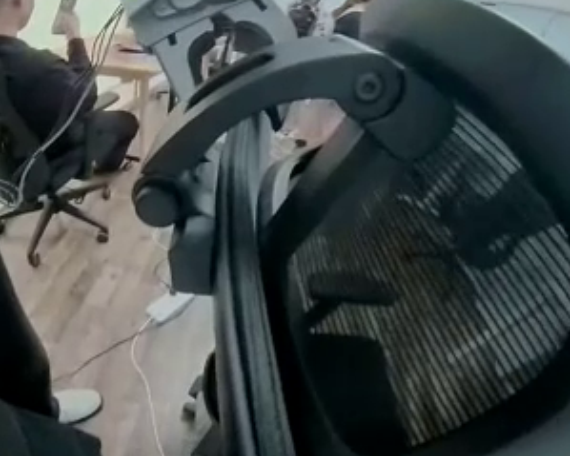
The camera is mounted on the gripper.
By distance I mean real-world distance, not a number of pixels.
1. Report the point-to-point distance between pixel (x=166, y=399) and pixel (x=65, y=252). No need to be exact.
0.88 meters.
2. Tell me how far into the scene pixel (x=117, y=233) sits, measured from the camera. No need to be exact.
1.38 meters.
3. Where along the depth axis is pixel (x=71, y=310), counting from the camera? No need to be exact.
1.00 meters.
4. What's the distance from my viewpoint to pixel (x=130, y=310)? No need to be exact.
1.09 meters.
5. Pixel (x=98, y=199) closer than 1.2 meters to the lens?
No.
6. Please verify whether the lens is less than 2.2 meters from pixel (x=193, y=331).
Yes.
7. Between pixel (x=65, y=252) and pixel (x=166, y=399), which is further from where the shot was taken?
Pixel (x=65, y=252).
